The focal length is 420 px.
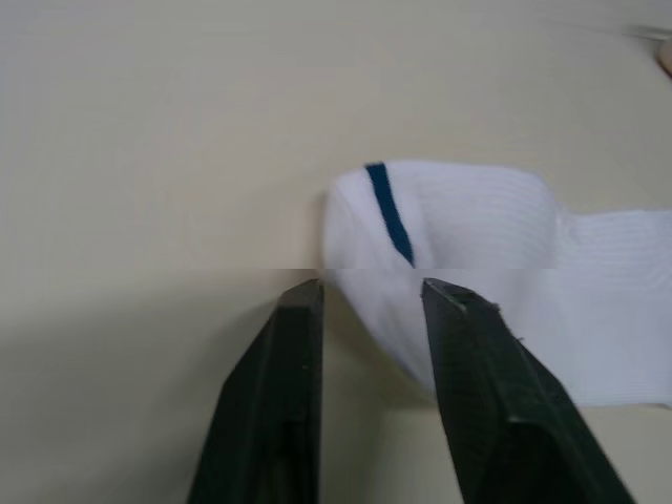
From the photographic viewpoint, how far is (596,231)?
0.164 metres

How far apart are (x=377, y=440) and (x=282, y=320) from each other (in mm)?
33

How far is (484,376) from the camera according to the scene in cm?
6.3

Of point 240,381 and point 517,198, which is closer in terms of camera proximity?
point 240,381

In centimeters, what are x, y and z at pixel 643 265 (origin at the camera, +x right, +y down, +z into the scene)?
(12.4, 0.6, 16.5)

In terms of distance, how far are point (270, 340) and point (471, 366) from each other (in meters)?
0.034

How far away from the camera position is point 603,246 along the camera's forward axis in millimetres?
161

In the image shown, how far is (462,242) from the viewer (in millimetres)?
131

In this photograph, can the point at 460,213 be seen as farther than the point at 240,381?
Yes

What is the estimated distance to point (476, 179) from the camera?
0.140 m

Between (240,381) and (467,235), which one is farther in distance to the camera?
(467,235)

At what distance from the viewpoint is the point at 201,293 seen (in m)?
0.108

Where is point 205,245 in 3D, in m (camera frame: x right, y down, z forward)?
(-0.037, -0.002, 0.116)

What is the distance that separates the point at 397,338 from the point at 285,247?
0.139 feet

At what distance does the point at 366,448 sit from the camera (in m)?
0.083

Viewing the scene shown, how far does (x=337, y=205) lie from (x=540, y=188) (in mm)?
78

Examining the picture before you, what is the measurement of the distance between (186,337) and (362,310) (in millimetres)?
44

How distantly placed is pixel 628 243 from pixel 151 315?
178 mm

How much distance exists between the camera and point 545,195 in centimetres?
14.9

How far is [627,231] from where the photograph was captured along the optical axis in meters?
0.169

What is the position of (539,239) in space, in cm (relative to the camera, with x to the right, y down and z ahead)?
(7.0, -0.4, 14.1)
